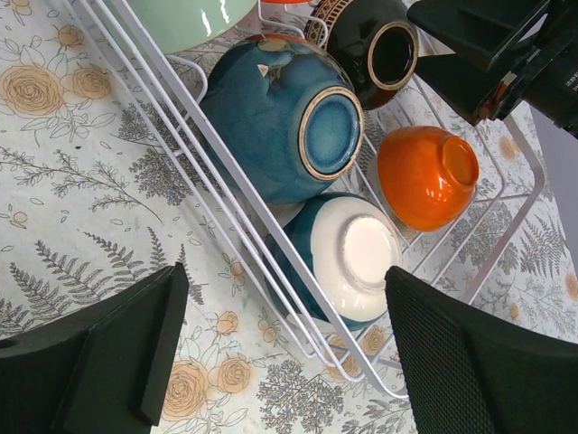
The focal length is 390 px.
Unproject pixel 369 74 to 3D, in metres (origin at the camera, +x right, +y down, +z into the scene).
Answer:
(0.069, -0.121, 0.331)

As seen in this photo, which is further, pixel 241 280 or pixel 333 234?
pixel 241 280

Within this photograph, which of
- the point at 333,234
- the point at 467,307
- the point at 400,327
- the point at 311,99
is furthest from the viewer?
the point at 333,234

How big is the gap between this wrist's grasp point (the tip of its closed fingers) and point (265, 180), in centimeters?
11.6

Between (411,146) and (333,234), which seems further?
(411,146)

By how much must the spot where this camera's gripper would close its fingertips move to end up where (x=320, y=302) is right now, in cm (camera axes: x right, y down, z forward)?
(2.0, 2.9, 7.4)

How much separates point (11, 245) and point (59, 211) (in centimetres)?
3.5

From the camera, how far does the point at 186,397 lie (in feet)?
0.91

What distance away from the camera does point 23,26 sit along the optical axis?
28.1 cm

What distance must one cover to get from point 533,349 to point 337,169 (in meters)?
0.20

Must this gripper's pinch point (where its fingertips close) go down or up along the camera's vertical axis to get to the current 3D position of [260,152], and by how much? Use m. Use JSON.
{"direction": "up", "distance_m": 0.060}

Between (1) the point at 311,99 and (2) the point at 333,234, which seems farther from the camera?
(2) the point at 333,234

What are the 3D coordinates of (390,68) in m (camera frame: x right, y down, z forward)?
(0.089, -0.131, 0.341)

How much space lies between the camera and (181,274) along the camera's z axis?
0.467 ft

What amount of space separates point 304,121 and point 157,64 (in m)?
0.09

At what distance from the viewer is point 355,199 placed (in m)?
0.30

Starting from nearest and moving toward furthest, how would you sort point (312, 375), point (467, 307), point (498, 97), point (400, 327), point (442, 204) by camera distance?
point (467, 307), point (400, 327), point (498, 97), point (312, 375), point (442, 204)

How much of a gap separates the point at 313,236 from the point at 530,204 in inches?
9.23

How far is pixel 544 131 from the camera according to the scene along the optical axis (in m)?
0.69

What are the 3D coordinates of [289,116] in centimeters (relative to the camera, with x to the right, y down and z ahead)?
(0.0, -6.0, 23.2)

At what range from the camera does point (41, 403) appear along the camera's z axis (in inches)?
2.49

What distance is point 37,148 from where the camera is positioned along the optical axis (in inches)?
10.48

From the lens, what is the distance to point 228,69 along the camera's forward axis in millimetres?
246

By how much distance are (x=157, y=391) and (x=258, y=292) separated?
0.687ft

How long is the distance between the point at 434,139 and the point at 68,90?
12.53 inches

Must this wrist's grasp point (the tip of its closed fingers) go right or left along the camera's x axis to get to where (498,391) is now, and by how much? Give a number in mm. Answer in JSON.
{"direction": "right", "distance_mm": 39}

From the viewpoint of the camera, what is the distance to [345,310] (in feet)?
0.88
